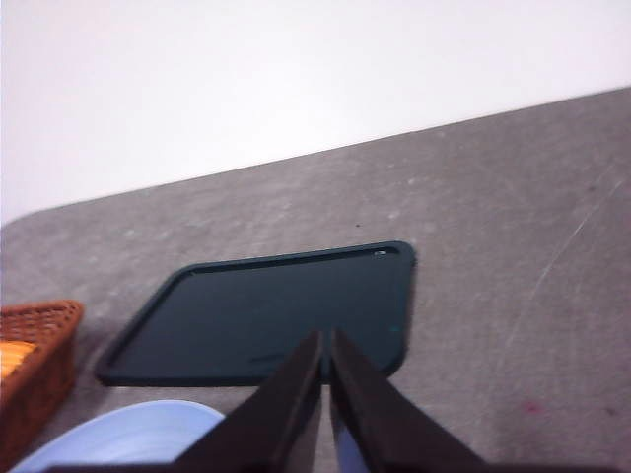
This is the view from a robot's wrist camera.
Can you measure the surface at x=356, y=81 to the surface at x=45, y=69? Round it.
56 centimeters
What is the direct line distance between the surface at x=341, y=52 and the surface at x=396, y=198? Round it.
29 centimeters
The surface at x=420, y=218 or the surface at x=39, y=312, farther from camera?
The surface at x=420, y=218
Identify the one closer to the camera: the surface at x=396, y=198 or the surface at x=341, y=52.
The surface at x=396, y=198
